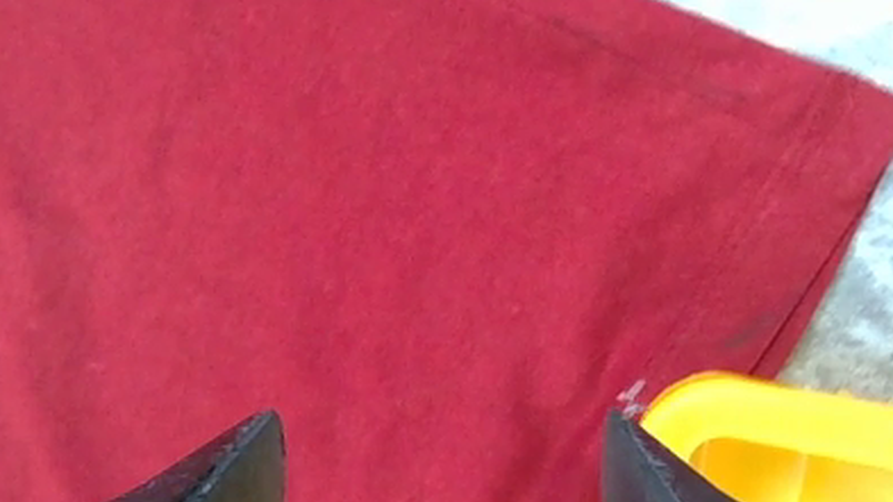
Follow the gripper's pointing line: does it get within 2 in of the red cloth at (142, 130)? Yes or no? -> no
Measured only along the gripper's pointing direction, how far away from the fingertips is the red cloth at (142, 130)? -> 14 cm
